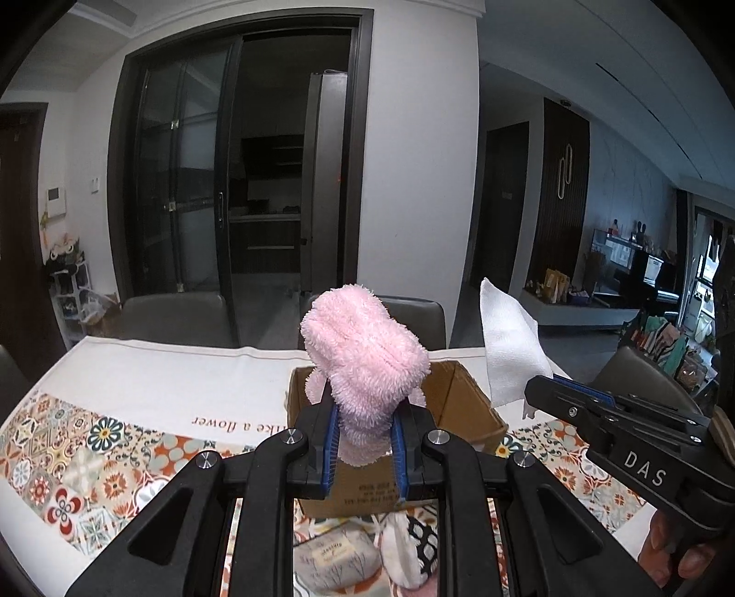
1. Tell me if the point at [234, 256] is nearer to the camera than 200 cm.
no
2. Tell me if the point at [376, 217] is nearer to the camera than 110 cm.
no
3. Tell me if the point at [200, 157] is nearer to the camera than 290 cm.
yes
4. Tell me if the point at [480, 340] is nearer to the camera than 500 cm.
yes
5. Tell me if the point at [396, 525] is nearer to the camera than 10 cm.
no
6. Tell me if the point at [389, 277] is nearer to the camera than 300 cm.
yes
